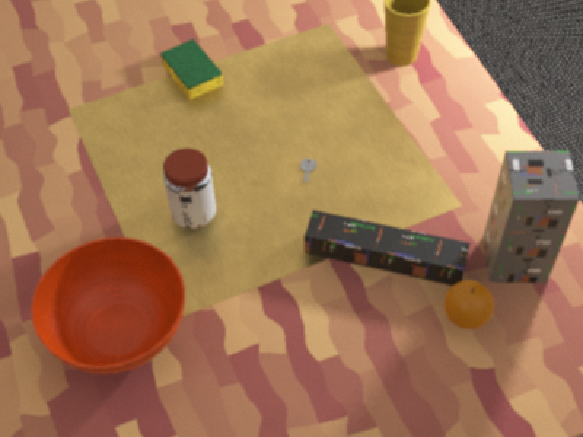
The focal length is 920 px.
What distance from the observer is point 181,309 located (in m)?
1.076

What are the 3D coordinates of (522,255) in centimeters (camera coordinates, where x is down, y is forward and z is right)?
(4.6, 112.9, 28.5)

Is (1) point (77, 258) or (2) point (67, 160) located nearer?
(1) point (77, 258)

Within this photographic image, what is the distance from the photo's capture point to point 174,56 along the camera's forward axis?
140.2 cm

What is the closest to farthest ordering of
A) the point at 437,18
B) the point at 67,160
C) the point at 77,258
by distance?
the point at 77,258, the point at 67,160, the point at 437,18

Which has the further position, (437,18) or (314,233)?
(437,18)

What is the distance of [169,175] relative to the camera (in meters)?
1.161

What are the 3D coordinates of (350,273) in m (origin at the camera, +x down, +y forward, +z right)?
(0.071, 1.191, 0.077)

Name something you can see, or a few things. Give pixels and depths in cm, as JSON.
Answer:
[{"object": "box", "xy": [386, 248], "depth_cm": 116.4}, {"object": "jar", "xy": [188, 188], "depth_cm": 116.9}, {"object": "cup", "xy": [404, 26], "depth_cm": 134.7}, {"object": "bowl", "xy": [108, 305], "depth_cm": 116.2}]

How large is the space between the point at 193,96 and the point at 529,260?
21.96 inches

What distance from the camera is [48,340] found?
42.71 inches

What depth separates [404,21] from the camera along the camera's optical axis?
1337 mm

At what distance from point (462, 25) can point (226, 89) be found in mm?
1475

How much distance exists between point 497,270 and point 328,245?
216 millimetres

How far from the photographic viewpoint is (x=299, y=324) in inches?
45.12

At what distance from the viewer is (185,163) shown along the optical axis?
1.172m

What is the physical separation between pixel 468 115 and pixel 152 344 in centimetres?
57.9

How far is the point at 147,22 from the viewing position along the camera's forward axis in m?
1.490
